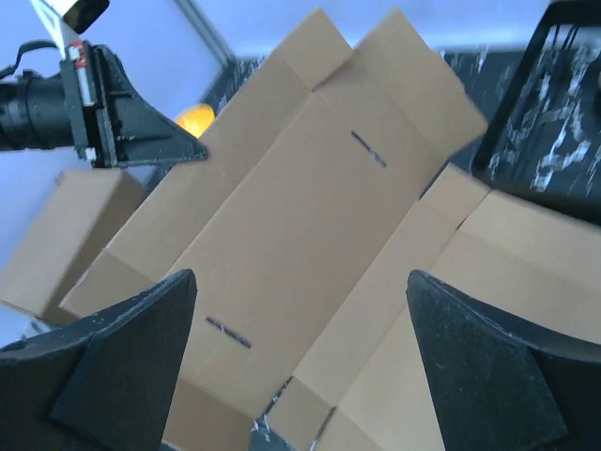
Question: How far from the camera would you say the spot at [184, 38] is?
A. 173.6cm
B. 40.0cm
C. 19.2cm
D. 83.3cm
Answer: D

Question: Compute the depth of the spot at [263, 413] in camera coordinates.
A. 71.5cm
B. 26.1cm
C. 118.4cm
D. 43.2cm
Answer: D

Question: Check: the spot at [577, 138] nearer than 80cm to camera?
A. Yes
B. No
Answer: A

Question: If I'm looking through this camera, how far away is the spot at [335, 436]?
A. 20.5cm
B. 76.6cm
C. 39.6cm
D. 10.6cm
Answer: C

